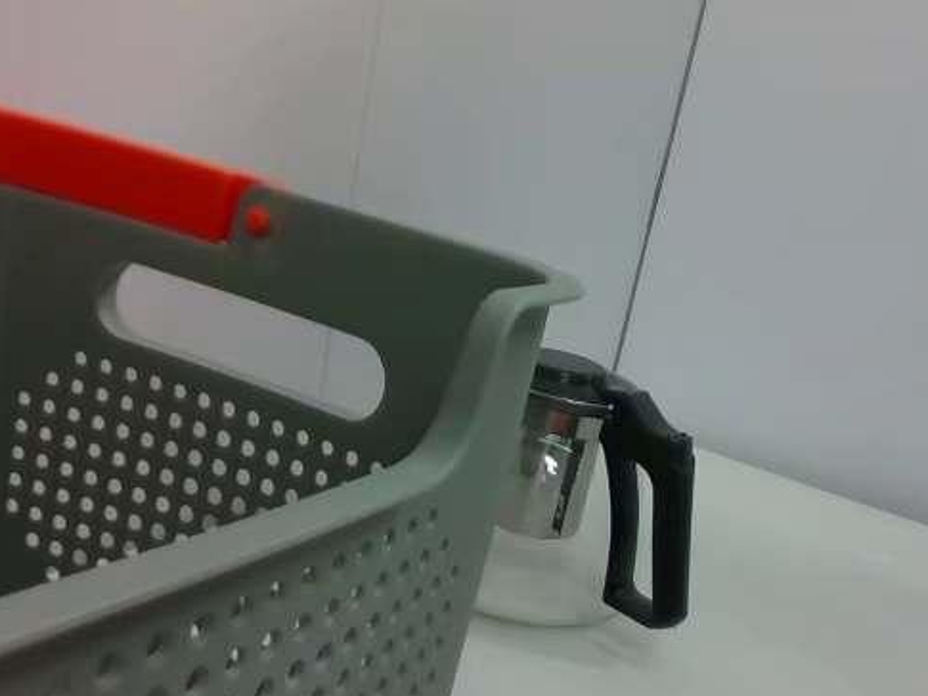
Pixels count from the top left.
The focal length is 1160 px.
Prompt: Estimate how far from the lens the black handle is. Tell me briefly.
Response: Measured from the camera, the black handle is 20.8 in away.

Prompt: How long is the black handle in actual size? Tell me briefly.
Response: Taking its longest dimension, the black handle measures about 4.3 in.

